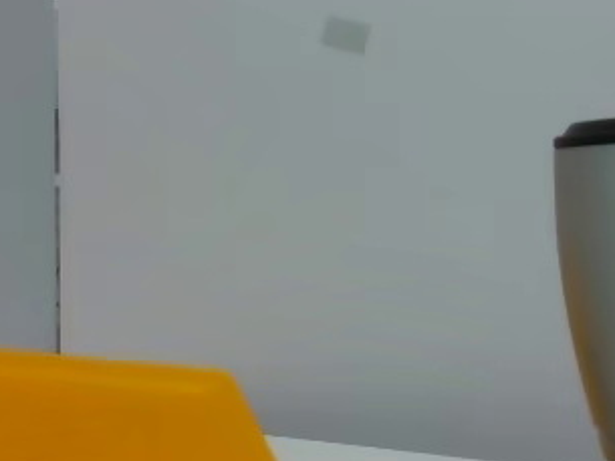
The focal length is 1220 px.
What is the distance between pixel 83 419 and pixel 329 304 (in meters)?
0.376

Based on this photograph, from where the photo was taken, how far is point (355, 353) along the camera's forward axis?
2.798 ft

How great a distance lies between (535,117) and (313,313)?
19.9 centimetres

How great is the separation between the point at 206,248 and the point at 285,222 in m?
0.059

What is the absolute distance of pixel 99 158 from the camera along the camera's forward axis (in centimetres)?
86.0

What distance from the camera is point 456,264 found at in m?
0.839

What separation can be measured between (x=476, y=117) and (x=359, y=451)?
0.234 meters

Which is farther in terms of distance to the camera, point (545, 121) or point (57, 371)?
point (545, 121)

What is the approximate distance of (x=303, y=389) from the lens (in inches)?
33.85

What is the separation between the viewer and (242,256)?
0.855 meters

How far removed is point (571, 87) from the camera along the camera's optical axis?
32.26 inches

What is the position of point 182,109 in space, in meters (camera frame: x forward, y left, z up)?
(0.850, 0.087, 0.085)

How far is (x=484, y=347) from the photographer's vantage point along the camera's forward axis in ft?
2.765

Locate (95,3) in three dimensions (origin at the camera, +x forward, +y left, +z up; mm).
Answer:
(849, 148, 160)

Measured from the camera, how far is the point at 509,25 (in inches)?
32.26

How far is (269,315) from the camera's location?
2.812 ft

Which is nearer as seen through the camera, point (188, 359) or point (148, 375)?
point (148, 375)

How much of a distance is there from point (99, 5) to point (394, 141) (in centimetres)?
22.6

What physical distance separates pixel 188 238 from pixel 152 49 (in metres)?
0.135

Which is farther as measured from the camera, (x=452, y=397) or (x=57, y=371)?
(x=452, y=397)

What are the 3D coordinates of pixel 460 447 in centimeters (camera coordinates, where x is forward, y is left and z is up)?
(85.1, -10.4, -14.8)
